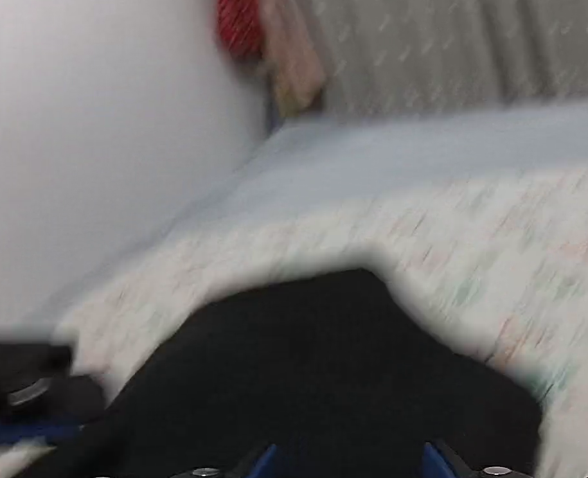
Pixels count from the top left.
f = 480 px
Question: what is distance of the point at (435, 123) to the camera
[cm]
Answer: Roughly 109.7 cm from the viewpoint.

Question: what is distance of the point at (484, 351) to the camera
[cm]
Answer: Roughly 26.9 cm from the viewpoint.

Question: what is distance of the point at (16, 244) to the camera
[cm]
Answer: Roughly 128.9 cm from the viewpoint.

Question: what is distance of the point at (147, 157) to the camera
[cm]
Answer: Roughly 180.1 cm from the viewpoint.

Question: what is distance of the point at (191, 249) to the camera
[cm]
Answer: Roughly 69.7 cm from the viewpoint.

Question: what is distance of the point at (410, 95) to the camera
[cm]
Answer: Roughly 213.3 cm from the viewpoint.

